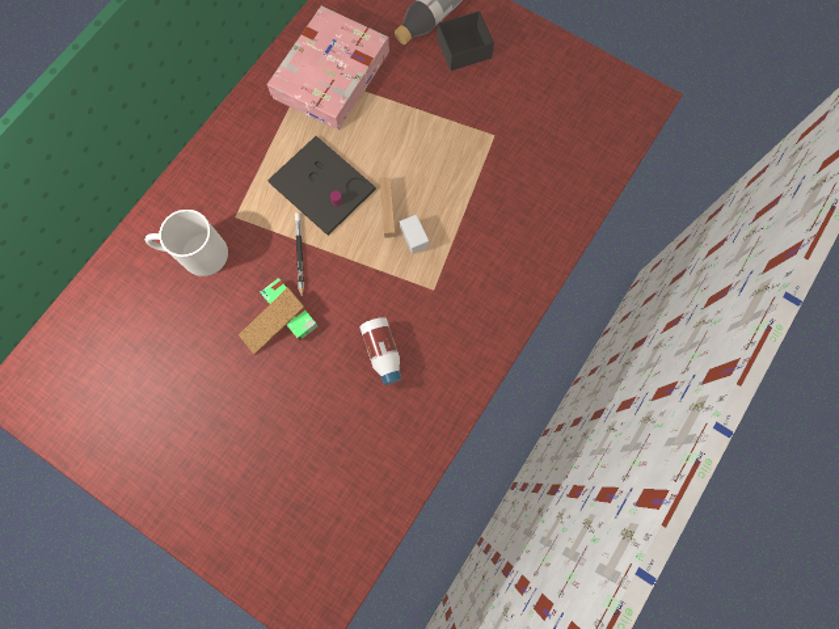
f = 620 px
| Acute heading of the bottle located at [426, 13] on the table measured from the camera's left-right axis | 48 deg |
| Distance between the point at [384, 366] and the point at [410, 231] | 23.2 cm |
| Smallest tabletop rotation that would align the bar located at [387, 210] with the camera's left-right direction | 85 deg |
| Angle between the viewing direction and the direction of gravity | 15 deg |
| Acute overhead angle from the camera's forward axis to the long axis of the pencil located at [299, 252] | 6 deg |
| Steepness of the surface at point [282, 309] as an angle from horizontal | 18 deg |
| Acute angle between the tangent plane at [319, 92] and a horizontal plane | 0 deg |
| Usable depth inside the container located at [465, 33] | 4.0 cm |
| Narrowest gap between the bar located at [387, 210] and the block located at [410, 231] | 0.9 cm |
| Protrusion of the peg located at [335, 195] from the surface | 2.2 cm |
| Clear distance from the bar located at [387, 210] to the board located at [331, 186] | 0.8 cm |
